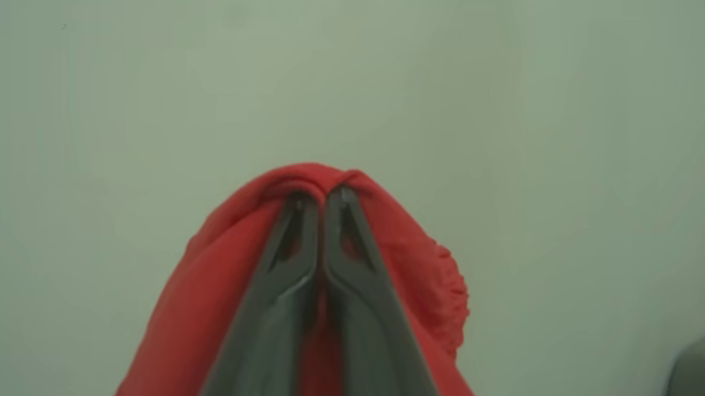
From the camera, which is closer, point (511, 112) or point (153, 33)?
point (153, 33)

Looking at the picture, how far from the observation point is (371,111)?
54.0 centimetres

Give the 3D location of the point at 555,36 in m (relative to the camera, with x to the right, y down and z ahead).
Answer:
(0.334, -0.267, 0.776)

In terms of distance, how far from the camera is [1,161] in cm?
34.6

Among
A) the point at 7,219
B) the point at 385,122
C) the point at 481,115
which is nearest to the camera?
the point at 7,219

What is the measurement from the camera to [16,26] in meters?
0.331

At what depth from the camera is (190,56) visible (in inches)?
15.93

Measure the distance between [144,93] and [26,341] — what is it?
0.228 m

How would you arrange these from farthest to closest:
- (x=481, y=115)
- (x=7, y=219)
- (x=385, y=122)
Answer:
(x=481, y=115), (x=385, y=122), (x=7, y=219)

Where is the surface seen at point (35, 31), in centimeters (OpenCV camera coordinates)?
(-23.5, -12.4, 33.8)

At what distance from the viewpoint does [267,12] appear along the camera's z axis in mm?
441

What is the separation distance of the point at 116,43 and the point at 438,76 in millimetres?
383

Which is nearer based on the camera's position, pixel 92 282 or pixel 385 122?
pixel 92 282

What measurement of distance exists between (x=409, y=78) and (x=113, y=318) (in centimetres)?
41.0

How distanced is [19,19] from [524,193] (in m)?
0.691

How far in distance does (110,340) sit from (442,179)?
1.410ft

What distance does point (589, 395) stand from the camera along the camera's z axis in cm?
107.7

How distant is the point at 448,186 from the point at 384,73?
19.1 cm

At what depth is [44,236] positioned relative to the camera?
373mm

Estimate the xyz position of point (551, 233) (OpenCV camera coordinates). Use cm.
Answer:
(35.3, 6.2, 84.6)

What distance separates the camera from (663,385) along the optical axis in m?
1.385

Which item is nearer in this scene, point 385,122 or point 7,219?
point 7,219

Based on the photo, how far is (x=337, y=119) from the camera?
51.4 centimetres
